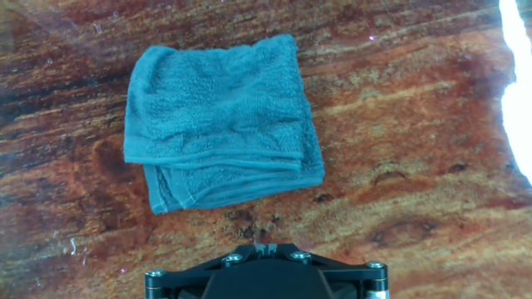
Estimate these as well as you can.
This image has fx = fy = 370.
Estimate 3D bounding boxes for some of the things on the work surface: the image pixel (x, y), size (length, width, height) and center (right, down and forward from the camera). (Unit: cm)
blue towel: [214, 128]; [19.4, 16.3, 4.7]; [-4.8, -2.5, 38.7] cm

